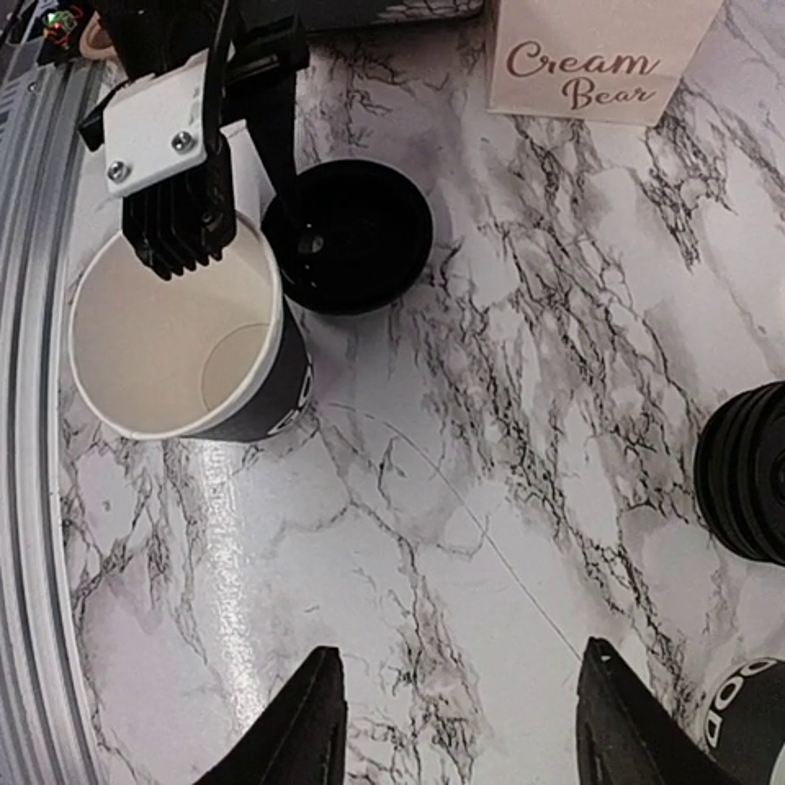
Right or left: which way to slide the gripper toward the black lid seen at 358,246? The black lid seen at 358,246? left.
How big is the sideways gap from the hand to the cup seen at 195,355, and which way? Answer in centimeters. That's 13.7 cm left.
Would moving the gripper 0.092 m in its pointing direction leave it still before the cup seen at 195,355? Yes
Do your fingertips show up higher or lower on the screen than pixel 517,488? In the photo, the fingertips appear lower than pixel 517,488.
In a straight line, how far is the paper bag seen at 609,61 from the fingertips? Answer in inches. 11.8 in in a straight line.
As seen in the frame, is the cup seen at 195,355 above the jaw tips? Yes.
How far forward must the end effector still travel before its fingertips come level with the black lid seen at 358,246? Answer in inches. Estimated 9.3 in.
